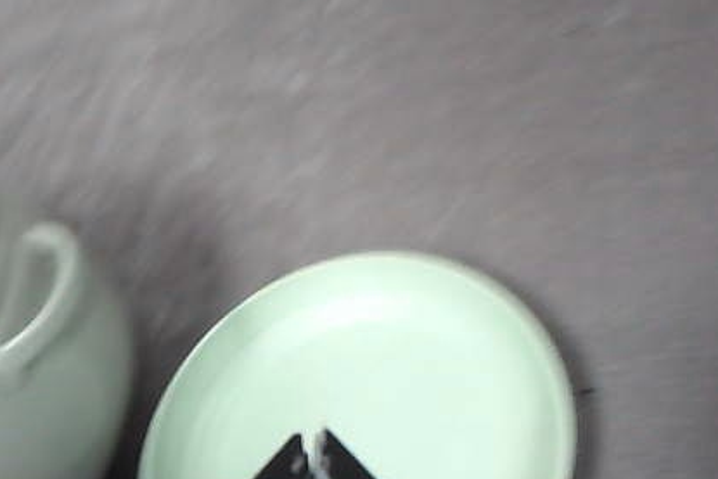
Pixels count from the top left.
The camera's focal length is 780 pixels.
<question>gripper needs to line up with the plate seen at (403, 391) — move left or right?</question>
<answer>Right.</answer>
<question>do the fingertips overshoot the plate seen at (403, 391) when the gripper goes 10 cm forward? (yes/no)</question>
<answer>No.</answer>
